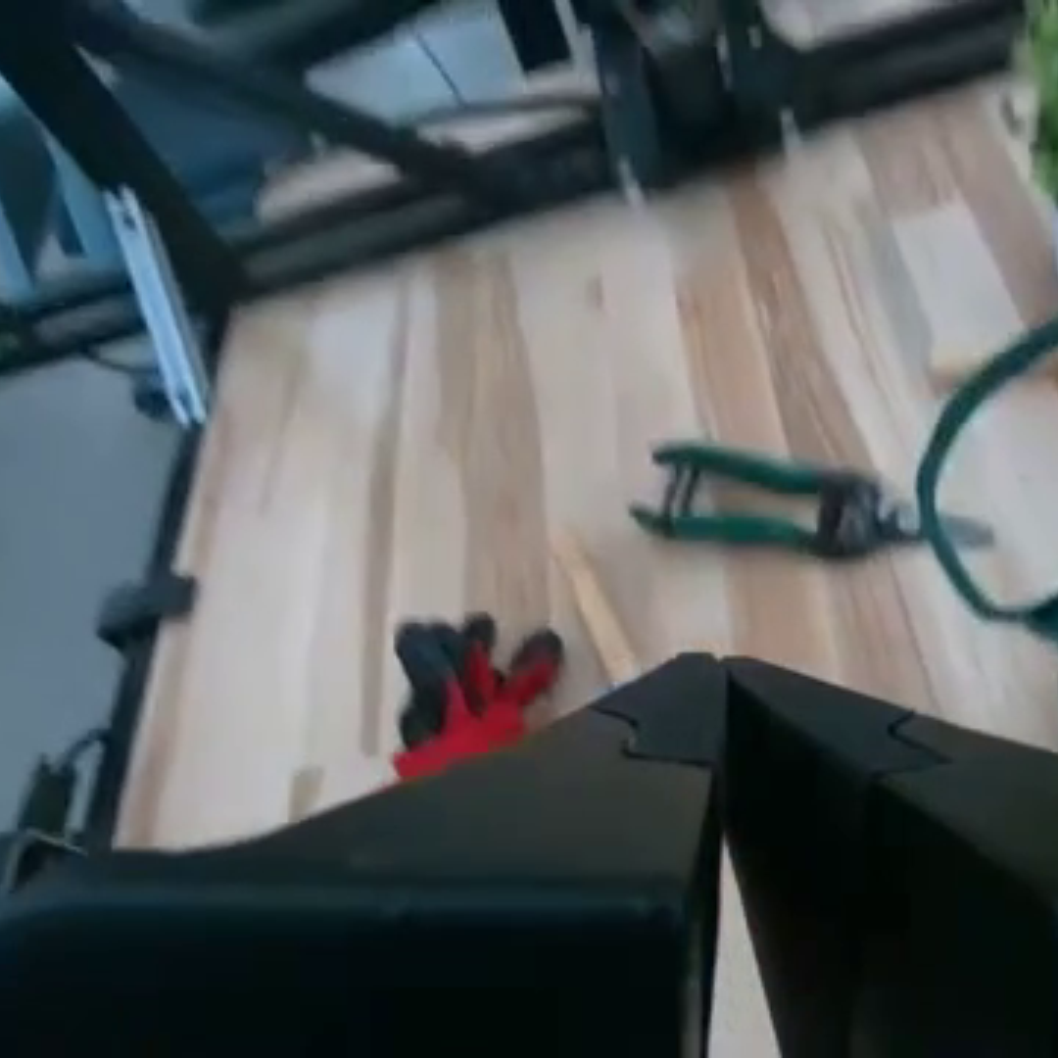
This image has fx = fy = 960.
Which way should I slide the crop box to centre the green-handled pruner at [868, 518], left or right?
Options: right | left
right
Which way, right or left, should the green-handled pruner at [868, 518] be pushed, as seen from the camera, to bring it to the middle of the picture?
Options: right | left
left
